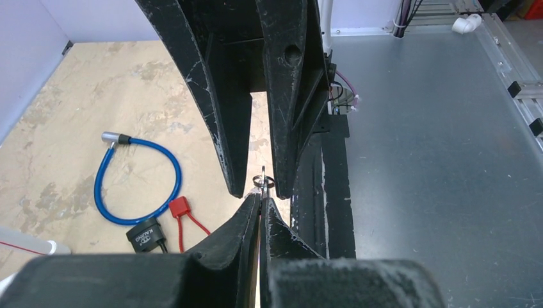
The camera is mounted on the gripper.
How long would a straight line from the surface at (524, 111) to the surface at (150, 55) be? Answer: approximately 97.6 cm
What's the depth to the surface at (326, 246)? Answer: approximately 47.9 cm
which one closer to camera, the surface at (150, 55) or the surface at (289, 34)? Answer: the surface at (289, 34)
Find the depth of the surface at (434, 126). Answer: approximately 60.5 cm
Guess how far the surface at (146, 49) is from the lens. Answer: approximately 83.0 cm
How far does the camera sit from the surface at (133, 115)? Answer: approximately 68.5 cm
